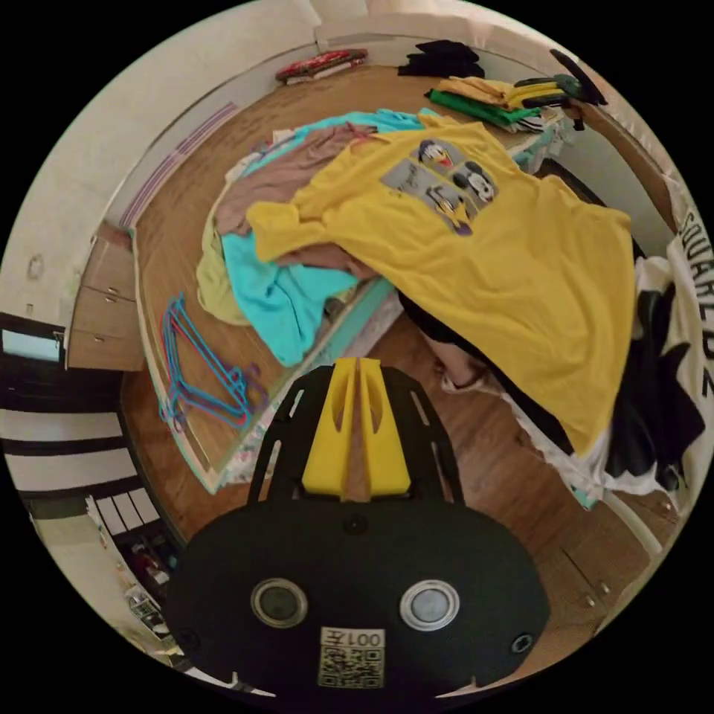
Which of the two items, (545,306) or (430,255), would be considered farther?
(430,255)

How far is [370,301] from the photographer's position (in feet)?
1.061

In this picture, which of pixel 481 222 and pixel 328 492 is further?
pixel 481 222

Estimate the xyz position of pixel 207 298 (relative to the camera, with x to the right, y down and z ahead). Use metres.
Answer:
(-0.346, -0.143, 0.382)

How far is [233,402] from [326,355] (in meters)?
0.224

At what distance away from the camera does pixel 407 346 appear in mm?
888

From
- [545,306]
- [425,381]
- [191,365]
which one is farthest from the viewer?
[425,381]

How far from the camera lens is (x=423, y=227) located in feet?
0.886

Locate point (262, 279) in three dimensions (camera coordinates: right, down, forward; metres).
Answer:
(-0.180, -0.152, 0.339)

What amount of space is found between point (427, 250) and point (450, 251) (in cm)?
3.5

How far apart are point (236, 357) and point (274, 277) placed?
184mm

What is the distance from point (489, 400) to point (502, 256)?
2.442 feet

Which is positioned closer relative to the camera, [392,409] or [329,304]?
[392,409]

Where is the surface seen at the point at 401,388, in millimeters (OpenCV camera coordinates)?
(19, 13, 99)

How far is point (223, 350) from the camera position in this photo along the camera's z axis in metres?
0.399

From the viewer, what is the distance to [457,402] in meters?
0.836

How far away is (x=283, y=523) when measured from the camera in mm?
44

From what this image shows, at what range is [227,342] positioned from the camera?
1.306 feet

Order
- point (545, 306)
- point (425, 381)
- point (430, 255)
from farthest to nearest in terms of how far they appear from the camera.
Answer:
1. point (425, 381)
2. point (430, 255)
3. point (545, 306)

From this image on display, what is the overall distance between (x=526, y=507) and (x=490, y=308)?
1232 mm

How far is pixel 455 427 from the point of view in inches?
32.66

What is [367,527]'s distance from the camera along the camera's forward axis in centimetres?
4.5

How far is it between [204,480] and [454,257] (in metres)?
0.731
